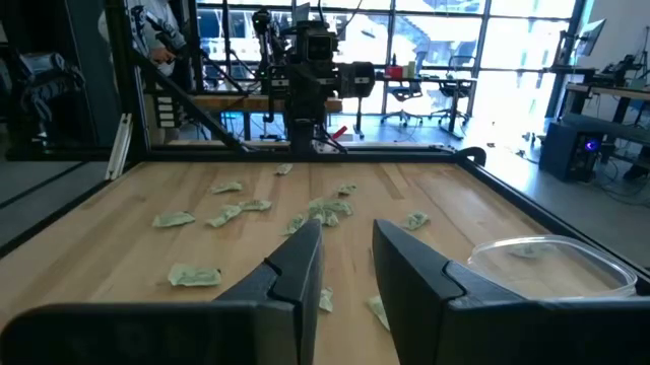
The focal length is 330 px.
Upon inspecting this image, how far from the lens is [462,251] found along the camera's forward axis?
42.7 centimetres

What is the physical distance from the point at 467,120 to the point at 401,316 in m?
4.89

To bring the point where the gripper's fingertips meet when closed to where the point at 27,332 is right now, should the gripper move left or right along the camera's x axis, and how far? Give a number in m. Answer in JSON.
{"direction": "left", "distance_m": 0.042}

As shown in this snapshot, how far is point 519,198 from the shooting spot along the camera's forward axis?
0.56m

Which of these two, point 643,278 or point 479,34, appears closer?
point 643,278

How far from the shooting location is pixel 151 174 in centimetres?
65.9

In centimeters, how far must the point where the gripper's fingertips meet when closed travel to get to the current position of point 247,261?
31.6

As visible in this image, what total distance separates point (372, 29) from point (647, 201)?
3.30m

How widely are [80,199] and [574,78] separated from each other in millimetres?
4658

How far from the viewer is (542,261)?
15.82 inches

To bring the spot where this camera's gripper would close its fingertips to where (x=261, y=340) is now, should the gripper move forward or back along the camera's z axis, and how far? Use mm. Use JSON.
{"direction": "back", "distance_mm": 69}

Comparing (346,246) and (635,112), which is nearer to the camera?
(346,246)

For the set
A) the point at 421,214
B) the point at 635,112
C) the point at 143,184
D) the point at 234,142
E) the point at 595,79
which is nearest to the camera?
the point at 421,214

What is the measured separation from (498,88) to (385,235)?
502.8 cm

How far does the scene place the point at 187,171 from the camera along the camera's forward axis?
2.243 feet

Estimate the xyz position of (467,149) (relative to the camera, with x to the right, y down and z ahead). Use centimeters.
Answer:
(34.3, -7.6, 78.3)

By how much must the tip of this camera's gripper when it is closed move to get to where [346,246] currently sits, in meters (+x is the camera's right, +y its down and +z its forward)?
(0.021, 0.067, 0.324)

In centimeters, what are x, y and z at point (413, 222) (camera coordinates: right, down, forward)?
(13.7, 6.2, 50.0)

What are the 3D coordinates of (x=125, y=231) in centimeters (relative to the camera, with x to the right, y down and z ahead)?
(-27.3, 6.9, 45.4)

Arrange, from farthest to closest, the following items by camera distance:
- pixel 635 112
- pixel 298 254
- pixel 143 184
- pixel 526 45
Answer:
pixel 526 45
pixel 635 112
pixel 143 184
pixel 298 254

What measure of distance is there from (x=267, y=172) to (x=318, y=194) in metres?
0.15

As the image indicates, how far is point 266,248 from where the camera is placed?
42.3 centimetres

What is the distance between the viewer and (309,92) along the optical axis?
0.57 meters

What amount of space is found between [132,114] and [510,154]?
13.327 ft

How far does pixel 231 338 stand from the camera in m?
0.04

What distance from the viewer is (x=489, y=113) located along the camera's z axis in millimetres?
4465

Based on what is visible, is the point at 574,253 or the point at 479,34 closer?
the point at 574,253
